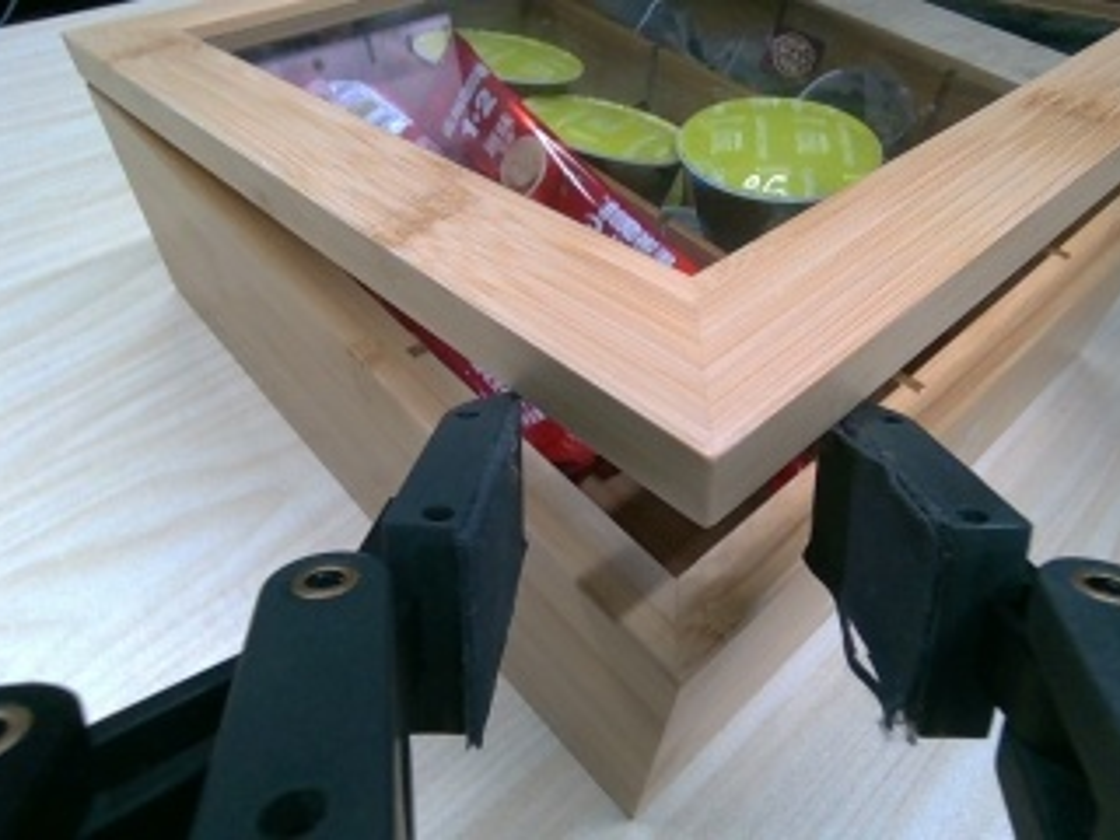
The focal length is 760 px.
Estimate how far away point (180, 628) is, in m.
0.183
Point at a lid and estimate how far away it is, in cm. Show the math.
Position in the image: (775, 148)
Edge pixels: (680, 150), (880, 150)
Apparent size = 880 − 680 = 200 px
True size ≈ 5.1 cm
Depth = focal length × true size ÷ apparent size = 760 × 5.1 ÷ 200 = 19.4 cm
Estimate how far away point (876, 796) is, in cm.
16.8
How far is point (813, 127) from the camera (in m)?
0.201
